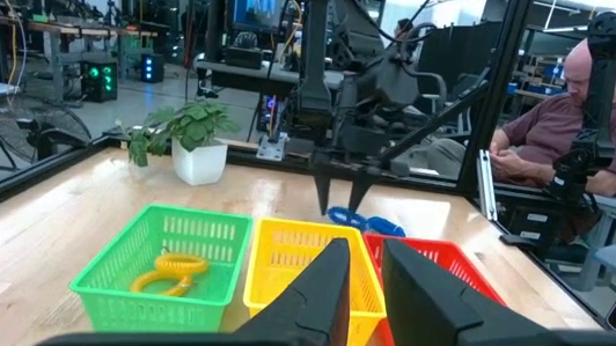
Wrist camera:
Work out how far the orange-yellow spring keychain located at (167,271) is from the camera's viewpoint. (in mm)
Maybe 364 mm.

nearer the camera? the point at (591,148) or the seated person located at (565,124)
Pretty sure it's the point at (591,148).

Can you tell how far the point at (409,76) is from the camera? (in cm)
Depth: 49.2 cm.

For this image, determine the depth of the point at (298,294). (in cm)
Roughly 7.0 cm.

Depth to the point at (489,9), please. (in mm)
Depth: 3219 mm.

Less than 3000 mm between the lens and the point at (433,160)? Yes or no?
yes

